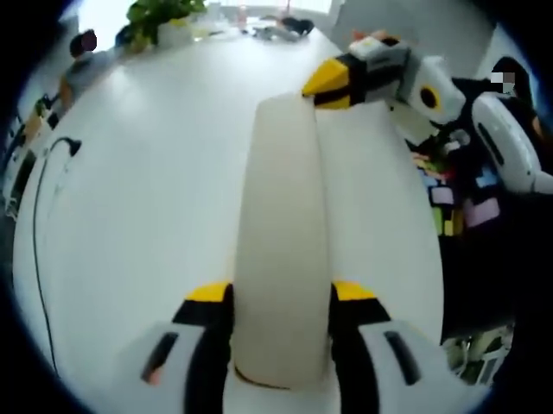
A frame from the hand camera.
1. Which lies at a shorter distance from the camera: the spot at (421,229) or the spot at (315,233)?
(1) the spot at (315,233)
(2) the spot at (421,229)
(1) the spot at (315,233)
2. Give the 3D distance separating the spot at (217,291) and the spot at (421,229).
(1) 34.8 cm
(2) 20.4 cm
(2) 20.4 cm
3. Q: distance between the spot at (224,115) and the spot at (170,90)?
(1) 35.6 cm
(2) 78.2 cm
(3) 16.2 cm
(3) 16.2 cm
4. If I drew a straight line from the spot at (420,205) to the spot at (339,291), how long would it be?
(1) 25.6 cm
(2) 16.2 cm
(2) 16.2 cm
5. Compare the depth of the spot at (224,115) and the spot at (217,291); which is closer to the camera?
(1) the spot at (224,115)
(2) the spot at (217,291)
(2) the spot at (217,291)
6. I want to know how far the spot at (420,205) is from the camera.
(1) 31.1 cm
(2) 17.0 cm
(2) 17.0 cm
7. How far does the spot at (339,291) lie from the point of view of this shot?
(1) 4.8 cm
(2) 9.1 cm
(2) 9.1 cm
